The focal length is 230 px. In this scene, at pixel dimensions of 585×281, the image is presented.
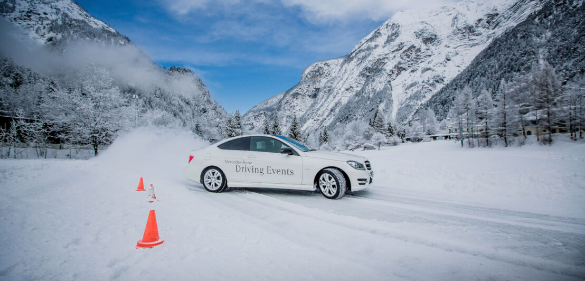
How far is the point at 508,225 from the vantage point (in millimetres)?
3547

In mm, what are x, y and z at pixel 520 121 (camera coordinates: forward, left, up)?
(31500, -31752, 2606)

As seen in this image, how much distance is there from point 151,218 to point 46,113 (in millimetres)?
27647

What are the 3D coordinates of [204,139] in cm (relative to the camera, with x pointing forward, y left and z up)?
(4791, 1859, 28)

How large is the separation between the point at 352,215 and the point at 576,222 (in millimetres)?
3550

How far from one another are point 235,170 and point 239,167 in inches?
5.9

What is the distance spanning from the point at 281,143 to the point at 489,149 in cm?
4015

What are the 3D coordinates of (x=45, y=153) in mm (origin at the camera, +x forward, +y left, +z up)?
(25891, 28270, -1478)

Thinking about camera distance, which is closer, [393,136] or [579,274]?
[579,274]

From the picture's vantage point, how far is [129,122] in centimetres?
2166

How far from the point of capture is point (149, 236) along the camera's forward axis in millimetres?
2623

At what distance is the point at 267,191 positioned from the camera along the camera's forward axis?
21.3ft

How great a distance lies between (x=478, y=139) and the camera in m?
39.7

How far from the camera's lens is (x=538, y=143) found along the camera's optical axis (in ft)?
95.9

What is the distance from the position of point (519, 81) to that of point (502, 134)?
8183 millimetres

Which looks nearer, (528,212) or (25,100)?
(528,212)

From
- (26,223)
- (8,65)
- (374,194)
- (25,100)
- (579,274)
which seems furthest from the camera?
(8,65)

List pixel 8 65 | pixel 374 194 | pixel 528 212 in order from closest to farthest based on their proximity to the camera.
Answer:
pixel 528 212 < pixel 374 194 < pixel 8 65

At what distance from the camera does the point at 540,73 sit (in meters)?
29.9

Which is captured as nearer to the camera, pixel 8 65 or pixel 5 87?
pixel 5 87

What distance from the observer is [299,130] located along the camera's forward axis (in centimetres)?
4753

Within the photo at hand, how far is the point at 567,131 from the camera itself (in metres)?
33.2

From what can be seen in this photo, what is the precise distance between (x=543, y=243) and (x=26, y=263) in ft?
18.5
